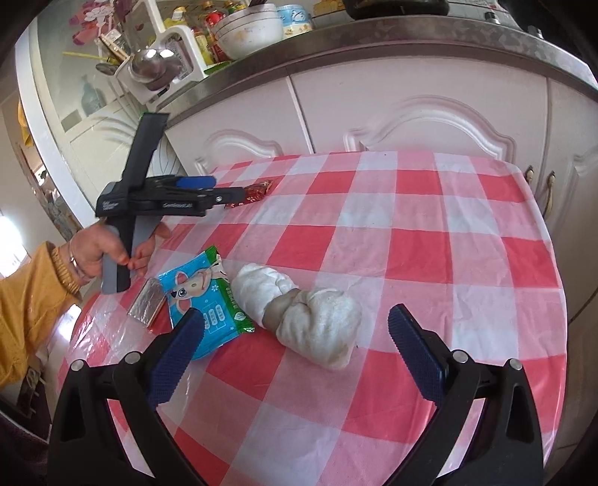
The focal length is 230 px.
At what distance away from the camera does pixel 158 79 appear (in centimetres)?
32.1

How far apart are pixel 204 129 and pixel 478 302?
1.782 ft

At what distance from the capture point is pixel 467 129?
0.224 m

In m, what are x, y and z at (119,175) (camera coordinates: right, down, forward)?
(-0.486, -0.188, 0.473)

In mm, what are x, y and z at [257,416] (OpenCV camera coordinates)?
(-25, 112, 116)

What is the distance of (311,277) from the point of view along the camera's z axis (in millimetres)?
187

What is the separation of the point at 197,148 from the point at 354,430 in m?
0.583

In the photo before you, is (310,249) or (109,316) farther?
(109,316)

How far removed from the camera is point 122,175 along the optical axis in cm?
16.3

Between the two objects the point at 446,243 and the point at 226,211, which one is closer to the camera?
the point at 446,243

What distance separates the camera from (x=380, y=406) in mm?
100

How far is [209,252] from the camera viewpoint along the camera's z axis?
0.235m

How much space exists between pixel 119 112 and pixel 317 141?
22.15 inches

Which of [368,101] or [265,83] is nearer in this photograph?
[368,101]

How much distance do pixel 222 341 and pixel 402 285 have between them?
14.0 centimetres

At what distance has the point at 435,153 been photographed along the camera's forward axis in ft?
0.865

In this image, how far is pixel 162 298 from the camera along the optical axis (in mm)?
215
